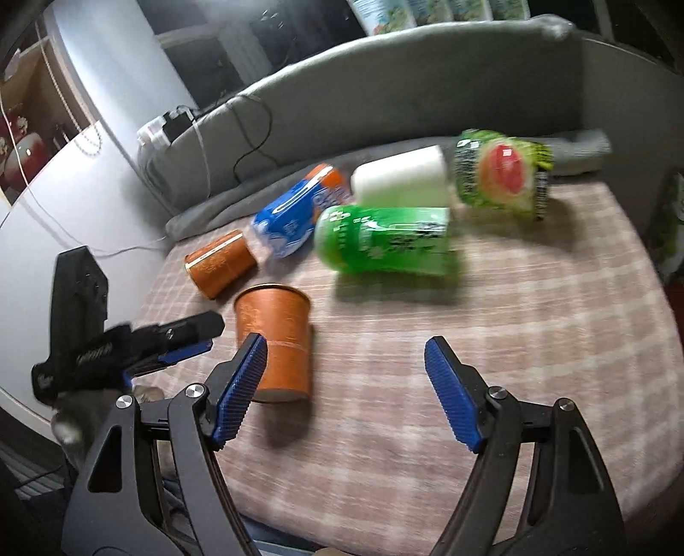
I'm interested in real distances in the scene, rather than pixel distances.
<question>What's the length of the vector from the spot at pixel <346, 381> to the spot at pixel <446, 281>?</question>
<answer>Looks like 12.1 centimeters.</answer>
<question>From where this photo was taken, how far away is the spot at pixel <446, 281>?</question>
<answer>22.2 centimeters or so.</answer>
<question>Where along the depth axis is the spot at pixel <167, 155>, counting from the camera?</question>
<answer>It's roughly 41.4 centimeters from the lens.</answer>
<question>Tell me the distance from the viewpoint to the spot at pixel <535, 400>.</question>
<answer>That's 12.8 centimeters.</answer>
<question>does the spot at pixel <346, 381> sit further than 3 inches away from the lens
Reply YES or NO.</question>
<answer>YES</answer>
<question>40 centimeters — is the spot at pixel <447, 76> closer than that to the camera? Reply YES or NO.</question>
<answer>YES</answer>
